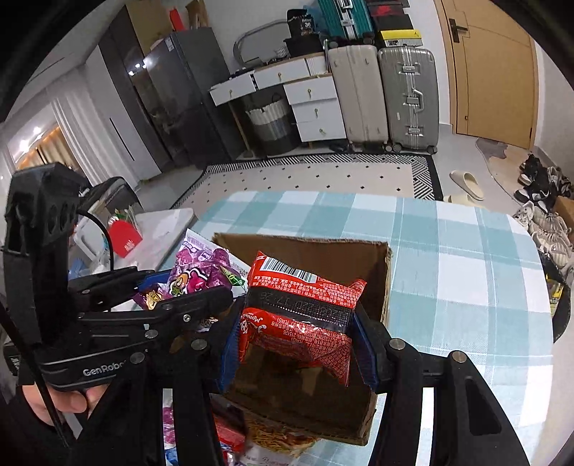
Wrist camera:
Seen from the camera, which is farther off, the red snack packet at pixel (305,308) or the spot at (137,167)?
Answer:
The spot at (137,167)
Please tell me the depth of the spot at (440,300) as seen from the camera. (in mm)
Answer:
240 millimetres
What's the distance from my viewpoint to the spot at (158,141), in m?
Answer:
2.221 metres
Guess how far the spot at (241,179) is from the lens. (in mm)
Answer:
1799 millimetres
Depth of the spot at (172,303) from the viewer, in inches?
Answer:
3.8 inches
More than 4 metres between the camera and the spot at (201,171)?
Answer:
No
